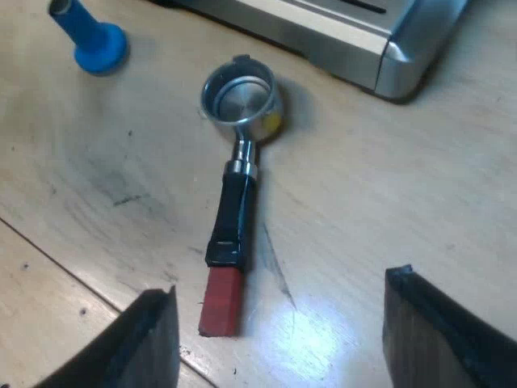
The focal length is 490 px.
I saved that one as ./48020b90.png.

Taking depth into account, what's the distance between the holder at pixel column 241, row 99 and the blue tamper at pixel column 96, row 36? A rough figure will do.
approx. 147 millimetres
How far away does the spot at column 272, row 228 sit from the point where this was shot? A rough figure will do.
approx. 369 millimetres
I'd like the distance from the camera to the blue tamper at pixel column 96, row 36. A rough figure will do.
approx. 431 millimetres
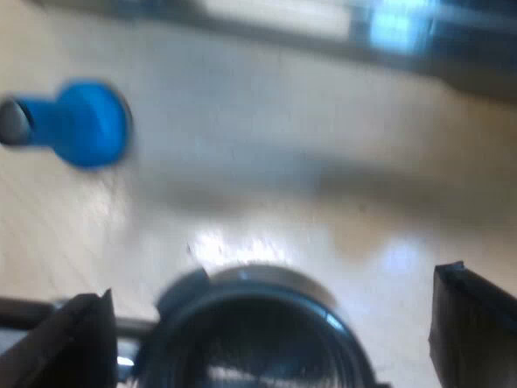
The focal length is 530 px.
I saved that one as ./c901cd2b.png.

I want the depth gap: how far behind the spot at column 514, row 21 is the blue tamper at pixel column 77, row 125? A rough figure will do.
approx. 86 millimetres
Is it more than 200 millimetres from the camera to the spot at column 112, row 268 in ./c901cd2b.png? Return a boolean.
true
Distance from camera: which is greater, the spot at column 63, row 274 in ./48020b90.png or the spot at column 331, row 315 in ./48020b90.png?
the spot at column 63, row 274 in ./48020b90.png
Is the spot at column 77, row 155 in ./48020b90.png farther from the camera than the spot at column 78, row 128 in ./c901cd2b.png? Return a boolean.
true
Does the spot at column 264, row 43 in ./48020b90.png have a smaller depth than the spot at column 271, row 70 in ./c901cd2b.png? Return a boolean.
false
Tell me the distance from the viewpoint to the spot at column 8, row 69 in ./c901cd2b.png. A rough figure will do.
approx. 333 millimetres
